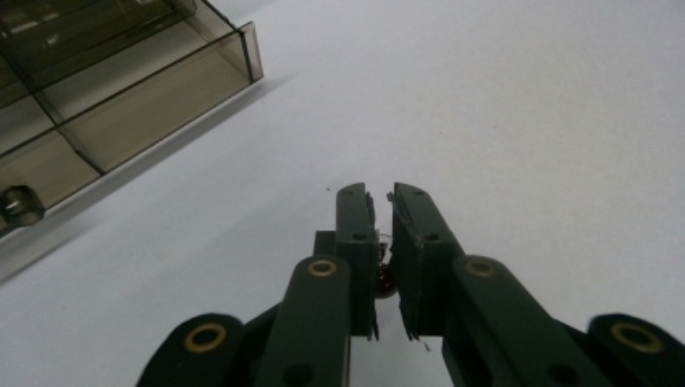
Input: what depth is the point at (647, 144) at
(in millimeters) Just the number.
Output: 167
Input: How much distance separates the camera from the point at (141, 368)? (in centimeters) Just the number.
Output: 11.3
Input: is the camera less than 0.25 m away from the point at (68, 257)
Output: yes
